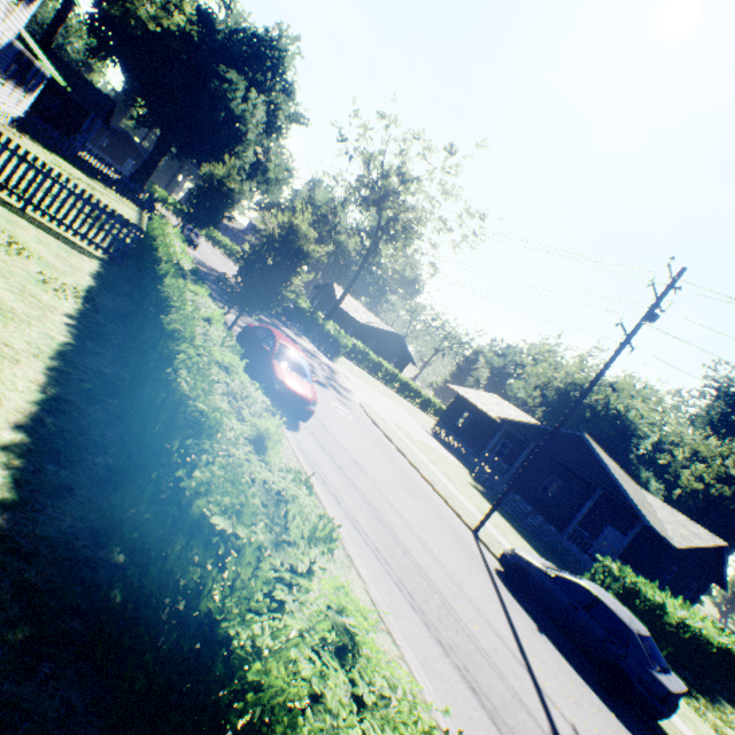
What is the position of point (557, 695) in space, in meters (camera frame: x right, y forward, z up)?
(3.65, 8.85, -6.33)

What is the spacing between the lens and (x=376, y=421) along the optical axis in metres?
22.7

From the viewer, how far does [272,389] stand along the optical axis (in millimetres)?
11757

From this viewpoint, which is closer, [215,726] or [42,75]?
[215,726]

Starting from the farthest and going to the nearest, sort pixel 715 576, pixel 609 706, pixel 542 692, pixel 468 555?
1. pixel 715 576
2. pixel 468 555
3. pixel 609 706
4. pixel 542 692

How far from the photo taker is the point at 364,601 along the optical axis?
21.9 feet

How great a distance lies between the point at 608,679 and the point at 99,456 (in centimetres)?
1258

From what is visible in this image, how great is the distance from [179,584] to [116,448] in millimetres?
3248

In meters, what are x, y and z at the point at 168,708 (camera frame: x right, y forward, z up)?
(-1.20, 2.63, -2.04)

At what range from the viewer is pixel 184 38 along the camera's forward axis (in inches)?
1647

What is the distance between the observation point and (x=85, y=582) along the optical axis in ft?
12.6

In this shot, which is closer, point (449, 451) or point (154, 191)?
point (449, 451)

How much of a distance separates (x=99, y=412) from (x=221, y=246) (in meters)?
71.1

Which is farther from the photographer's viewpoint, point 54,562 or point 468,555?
point 468,555

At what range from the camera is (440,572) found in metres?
10.3

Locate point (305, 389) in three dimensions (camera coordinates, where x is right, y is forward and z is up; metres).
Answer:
(-1.87, 12.61, -0.62)

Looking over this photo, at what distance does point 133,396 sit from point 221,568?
4207 mm

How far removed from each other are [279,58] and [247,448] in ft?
206

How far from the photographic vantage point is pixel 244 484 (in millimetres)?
3304

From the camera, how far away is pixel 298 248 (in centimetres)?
1460

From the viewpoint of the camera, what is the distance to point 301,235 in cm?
1406

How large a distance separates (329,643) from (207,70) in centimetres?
5678

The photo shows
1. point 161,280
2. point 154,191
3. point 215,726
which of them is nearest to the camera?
point 215,726
